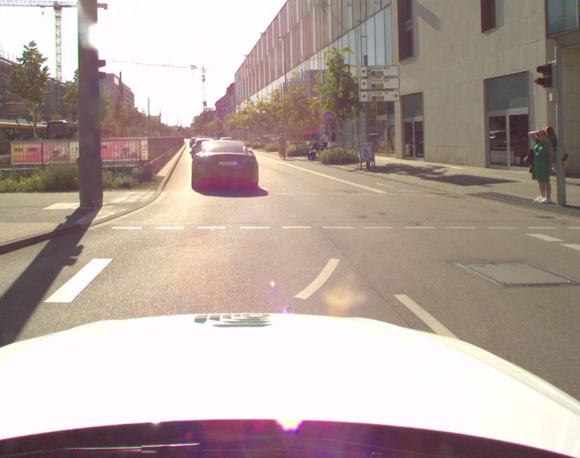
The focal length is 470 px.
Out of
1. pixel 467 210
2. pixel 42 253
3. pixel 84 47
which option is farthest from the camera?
pixel 467 210

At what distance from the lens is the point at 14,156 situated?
15373 millimetres

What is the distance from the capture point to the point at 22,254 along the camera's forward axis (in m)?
5.83

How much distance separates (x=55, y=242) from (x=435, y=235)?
5684 mm

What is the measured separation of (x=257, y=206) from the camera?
1027cm

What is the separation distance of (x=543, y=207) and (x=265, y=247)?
726 centimetres

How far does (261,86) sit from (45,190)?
66.5m

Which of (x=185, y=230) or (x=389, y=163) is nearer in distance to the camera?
(x=185, y=230)

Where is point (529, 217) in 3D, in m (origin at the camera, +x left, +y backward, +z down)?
(-4.48, -9.79, -0.29)

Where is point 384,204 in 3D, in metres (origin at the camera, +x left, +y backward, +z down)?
(-2.08, -11.12, -0.60)

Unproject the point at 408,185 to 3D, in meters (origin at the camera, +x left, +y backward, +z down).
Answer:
(-3.78, -16.10, -1.48)

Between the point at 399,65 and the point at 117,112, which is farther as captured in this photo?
the point at 117,112

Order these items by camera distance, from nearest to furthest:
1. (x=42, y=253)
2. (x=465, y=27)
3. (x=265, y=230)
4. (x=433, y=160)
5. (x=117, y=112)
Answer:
(x=42, y=253), (x=265, y=230), (x=465, y=27), (x=433, y=160), (x=117, y=112)

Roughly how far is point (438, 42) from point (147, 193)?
16750mm

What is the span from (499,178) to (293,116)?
20.6 meters

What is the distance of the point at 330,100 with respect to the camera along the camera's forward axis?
24781mm

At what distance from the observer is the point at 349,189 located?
14607mm

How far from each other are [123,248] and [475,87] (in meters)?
17.7

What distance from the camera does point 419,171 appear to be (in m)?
20.1

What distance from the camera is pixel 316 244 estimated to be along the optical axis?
686cm

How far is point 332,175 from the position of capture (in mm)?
20116

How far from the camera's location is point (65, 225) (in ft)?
23.7
